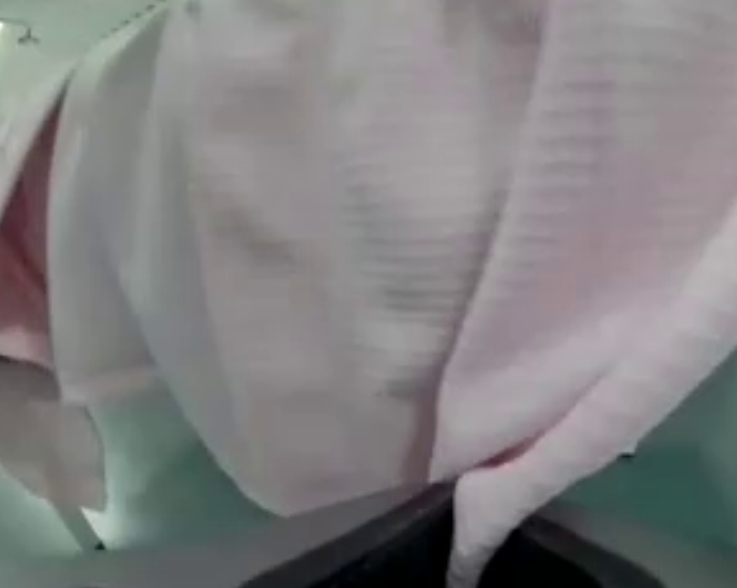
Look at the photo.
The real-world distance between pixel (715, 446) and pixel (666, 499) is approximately thirty centimetres.
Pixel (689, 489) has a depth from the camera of sixty-six centimetres.
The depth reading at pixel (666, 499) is sixty-six centimetres.
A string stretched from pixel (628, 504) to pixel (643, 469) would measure fourteen centimetres.
